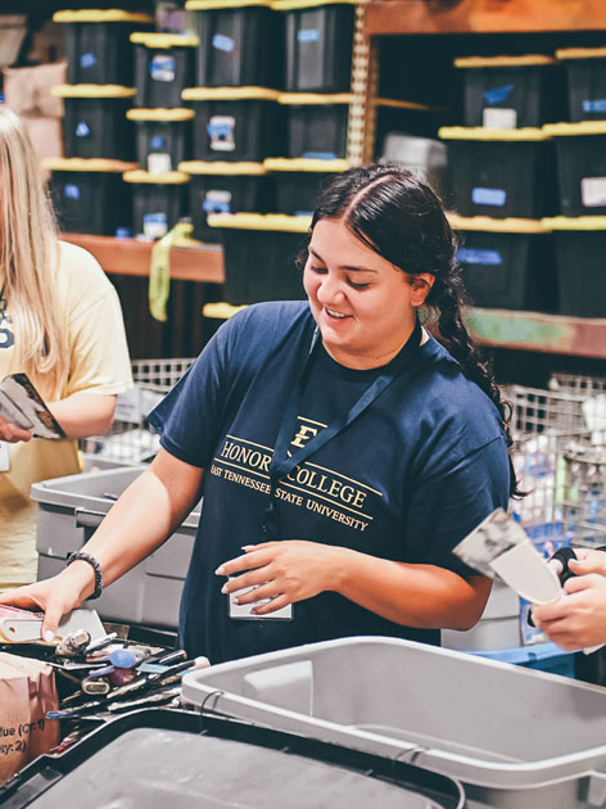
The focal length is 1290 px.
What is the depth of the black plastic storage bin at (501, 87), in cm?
405.1
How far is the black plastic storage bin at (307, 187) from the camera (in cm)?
456.2
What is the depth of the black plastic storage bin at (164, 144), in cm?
521.9
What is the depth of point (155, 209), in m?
5.27
